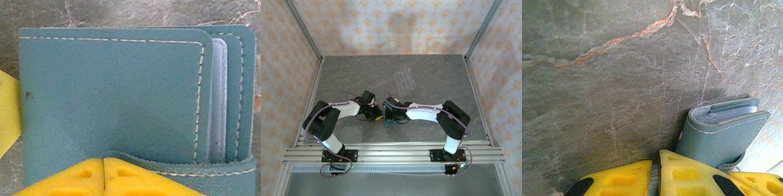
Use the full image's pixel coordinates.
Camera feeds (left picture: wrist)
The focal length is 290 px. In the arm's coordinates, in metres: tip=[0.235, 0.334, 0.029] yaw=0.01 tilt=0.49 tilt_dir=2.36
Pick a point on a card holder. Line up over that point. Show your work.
Card holder: pixel (111, 103)
Where the gripper would land: (122, 153)
Gap right in the picture ≈ 0.000 m
Gap up in the picture ≈ 0.023 m
Picture right, in the arm's axes = (cos(yaw), sin(yaw)) = (cos(0.01), sin(0.01)) = (1.000, 0.010)
Picture up, in the arm's axes = (-sin(yaw), cos(yaw)) = (-0.010, 1.000)
Move = gap right * picture right + gap up * picture up = 0.000 * (1.000, 0.010) + 0.023 * (-0.010, 1.000) = (0.000, 0.023) m
Target = tip + move = (0.235, 0.334) + (0.000, 0.023) = (0.235, 0.357) m
Distance to move = sqrt(0.000^2 + 0.023^2) = 0.023 m
Lined up already (within 0.02 m)? 0.023 >= 0.02, so no
